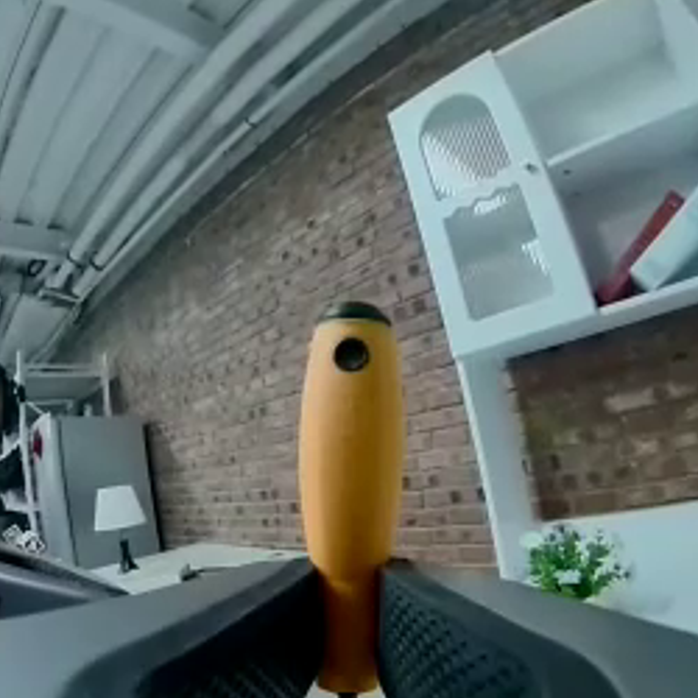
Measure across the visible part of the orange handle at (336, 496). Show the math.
Physical size ~ 2.4 cm
Endpoints: (302, 496), (397, 496)
Size in pixels = 397 - 302 = 95 px
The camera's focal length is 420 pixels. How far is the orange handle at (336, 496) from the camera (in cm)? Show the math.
Depth = focal length * physical size / size in pixels = 420 * 2.4 / 95 = 10.6 cm
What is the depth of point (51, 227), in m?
2.574
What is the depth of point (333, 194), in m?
1.542
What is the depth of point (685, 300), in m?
0.713
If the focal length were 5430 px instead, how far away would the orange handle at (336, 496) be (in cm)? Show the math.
Depth = focal length * physical size / size in pixels = 5430 * 2.4 / 95 = 137.2 cm
